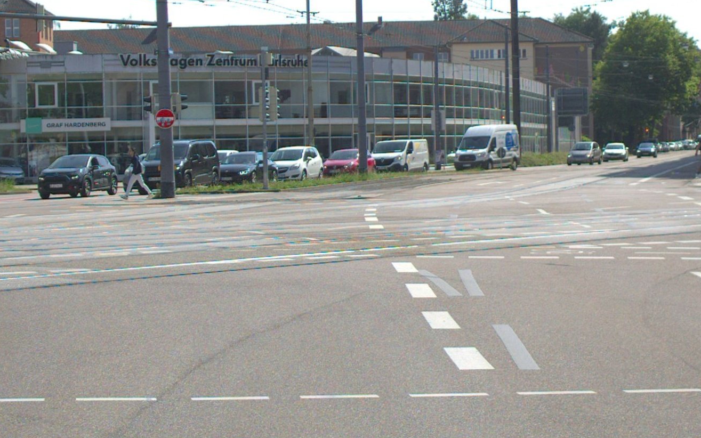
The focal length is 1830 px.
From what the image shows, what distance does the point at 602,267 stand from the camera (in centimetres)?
2264

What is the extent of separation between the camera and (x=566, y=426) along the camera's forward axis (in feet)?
34.6

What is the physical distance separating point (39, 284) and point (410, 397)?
30.6 ft

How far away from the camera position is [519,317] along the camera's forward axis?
1710 centimetres

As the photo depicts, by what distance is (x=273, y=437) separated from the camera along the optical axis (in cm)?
1000

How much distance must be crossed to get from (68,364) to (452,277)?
8409mm

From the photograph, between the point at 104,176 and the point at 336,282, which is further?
the point at 104,176

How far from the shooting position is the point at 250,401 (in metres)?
11.5

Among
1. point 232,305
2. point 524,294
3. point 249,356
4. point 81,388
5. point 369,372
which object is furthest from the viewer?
point 524,294

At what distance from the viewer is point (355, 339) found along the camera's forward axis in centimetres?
1516

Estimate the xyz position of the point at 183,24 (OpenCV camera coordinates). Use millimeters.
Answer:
(-5110, -5898, 55602)

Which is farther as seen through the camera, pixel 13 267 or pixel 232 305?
pixel 13 267

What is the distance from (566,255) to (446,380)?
39.6ft

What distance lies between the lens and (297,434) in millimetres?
10095

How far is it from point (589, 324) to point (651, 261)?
7.21 metres

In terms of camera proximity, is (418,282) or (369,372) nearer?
(369,372)

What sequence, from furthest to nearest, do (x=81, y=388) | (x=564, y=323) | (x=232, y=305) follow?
(x=232, y=305)
(x=564, y=323)
(x=81, y=388)

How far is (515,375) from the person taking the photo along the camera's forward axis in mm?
12851

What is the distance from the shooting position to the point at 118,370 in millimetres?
13044

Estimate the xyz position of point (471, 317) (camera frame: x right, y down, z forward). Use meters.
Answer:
(1.12, 0.91, 17.03)

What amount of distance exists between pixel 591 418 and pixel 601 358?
10.3 ft

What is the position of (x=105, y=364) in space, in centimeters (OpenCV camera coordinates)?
(-180, 106, 1337)

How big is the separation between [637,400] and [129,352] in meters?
4.35
